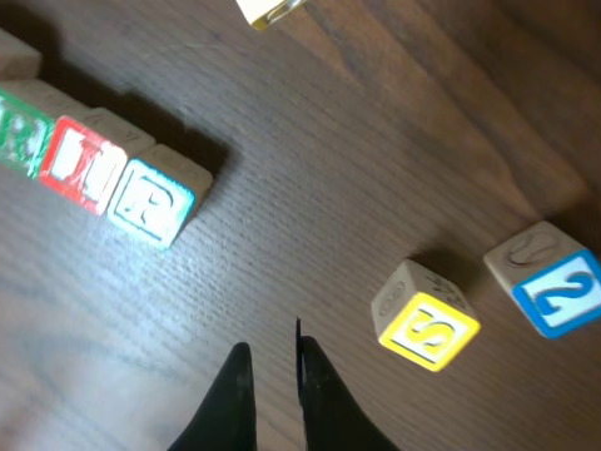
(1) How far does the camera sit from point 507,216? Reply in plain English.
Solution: The depth is 18.2 cm.
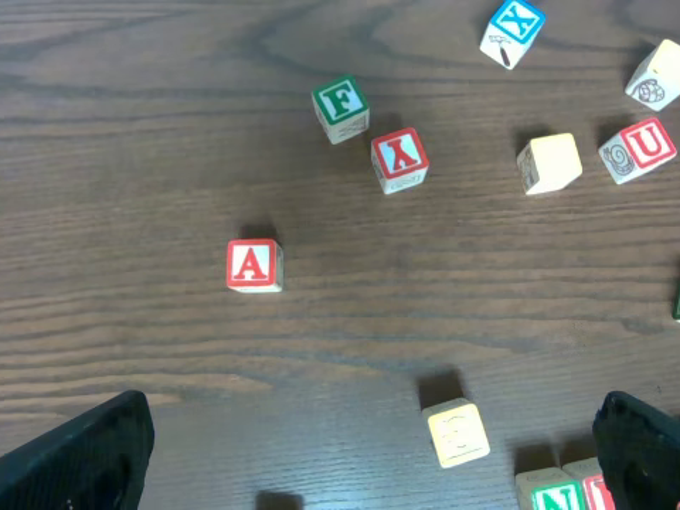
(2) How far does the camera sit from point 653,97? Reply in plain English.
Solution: The depth is 31.7 cm.
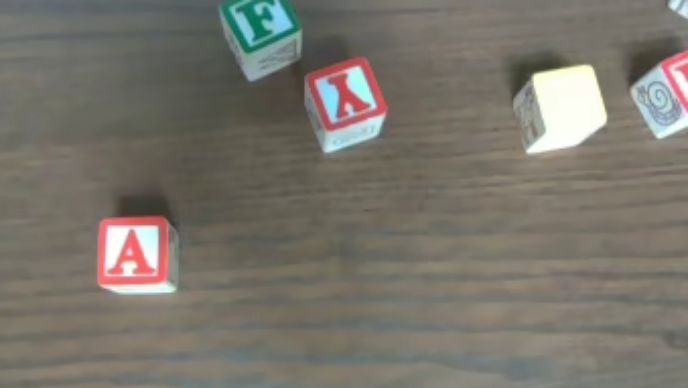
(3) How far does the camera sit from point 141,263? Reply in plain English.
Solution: The depth is 28.2 cm.
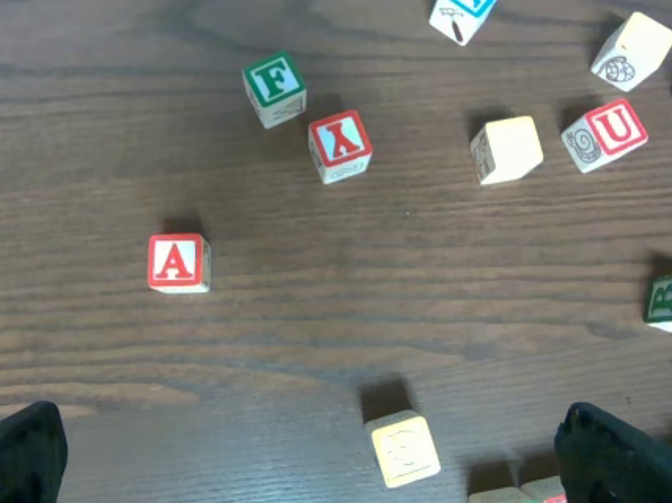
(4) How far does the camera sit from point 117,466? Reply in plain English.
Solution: The depth is 28.9 cm.
